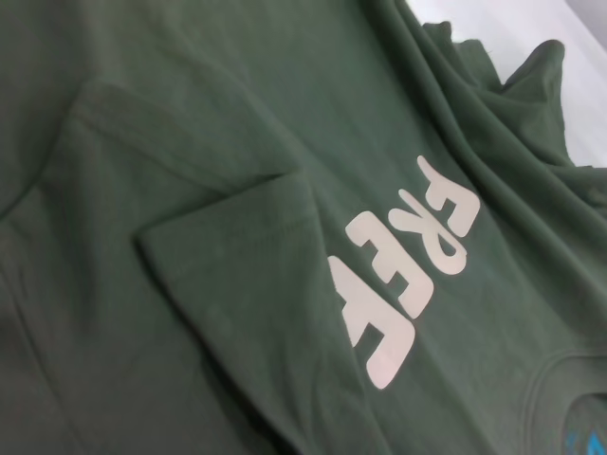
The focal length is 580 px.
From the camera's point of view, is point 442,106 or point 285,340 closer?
point 285,340

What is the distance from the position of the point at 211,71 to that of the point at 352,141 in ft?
0.27

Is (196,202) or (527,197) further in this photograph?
(527,197)

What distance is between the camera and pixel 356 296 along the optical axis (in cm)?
24.9

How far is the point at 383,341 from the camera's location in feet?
0.80

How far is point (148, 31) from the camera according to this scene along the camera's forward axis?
25.6 cm

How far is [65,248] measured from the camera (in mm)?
181

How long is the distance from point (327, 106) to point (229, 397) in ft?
0.56

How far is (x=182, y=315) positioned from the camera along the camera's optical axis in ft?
0.64

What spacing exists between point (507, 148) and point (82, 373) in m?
0.28

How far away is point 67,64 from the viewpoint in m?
0.22

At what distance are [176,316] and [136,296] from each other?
1.5 cm

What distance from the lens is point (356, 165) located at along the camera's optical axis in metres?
0.29

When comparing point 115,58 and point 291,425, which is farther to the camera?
point 115,58

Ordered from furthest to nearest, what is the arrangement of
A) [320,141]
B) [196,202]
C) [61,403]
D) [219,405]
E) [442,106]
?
[442,106] > [320,141] > [196,202] > [219,405] > [61,403]

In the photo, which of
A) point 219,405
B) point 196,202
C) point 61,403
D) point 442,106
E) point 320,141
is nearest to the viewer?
point 61,403

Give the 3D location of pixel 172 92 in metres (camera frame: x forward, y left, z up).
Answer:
(0.246, 0.053, 0.059)

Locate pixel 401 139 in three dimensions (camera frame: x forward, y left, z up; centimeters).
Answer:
(33.0, -5.9, 5.2)

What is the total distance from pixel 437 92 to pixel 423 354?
170 millimetres

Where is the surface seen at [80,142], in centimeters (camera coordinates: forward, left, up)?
(19.8, 7.4, 3.0)

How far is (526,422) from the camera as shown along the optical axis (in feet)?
0.89

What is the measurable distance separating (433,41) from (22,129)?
268 mm

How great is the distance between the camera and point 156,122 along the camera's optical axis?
22.8 centimetres
